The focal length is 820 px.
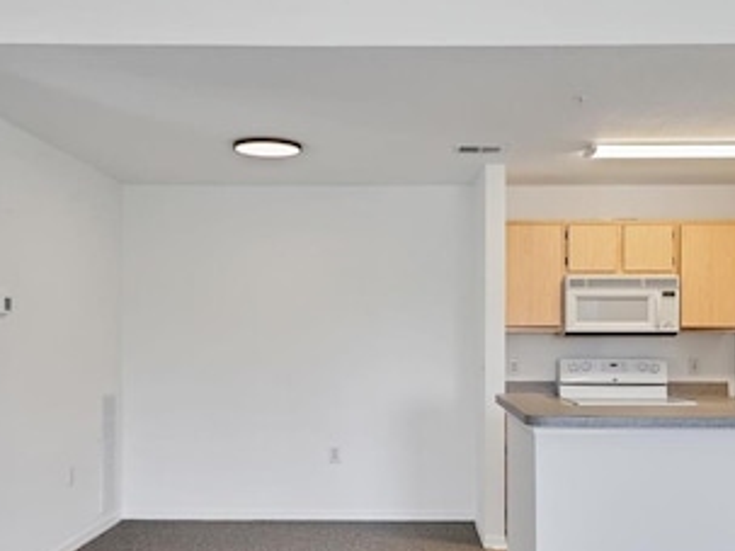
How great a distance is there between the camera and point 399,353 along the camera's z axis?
5.71 metres

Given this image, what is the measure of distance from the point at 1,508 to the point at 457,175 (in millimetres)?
3292

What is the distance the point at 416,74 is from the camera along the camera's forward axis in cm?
331

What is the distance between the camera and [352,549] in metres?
4.84

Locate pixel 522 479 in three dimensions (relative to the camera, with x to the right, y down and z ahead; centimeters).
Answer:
(66, 87, 342)

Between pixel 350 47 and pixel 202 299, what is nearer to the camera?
pixel 350 47

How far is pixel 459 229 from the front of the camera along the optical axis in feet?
18.7

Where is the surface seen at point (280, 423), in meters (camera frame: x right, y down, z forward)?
(-0.61, 1.04, 5.71)

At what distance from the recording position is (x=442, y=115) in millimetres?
3919

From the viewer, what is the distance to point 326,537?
5132mm

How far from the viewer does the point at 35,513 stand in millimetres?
4401

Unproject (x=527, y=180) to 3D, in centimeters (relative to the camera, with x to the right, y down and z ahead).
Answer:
(115, -67, 585)

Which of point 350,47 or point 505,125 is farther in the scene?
point 505,125

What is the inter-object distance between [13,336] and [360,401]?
239 cm

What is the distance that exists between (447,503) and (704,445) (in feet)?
9.14

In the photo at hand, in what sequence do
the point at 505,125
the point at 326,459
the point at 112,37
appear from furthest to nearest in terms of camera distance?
1. the point at 326,459
2. the point at 505,125
3. the point at 112,37

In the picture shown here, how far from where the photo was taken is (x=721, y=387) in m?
5.98

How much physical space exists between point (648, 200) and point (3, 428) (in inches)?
177

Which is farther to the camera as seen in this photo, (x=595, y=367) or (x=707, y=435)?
(x=595, y=367)

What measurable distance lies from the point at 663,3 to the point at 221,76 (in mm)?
1696

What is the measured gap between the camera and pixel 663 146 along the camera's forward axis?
4640 mm

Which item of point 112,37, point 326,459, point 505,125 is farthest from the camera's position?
point 326,459

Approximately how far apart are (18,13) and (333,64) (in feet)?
3.75
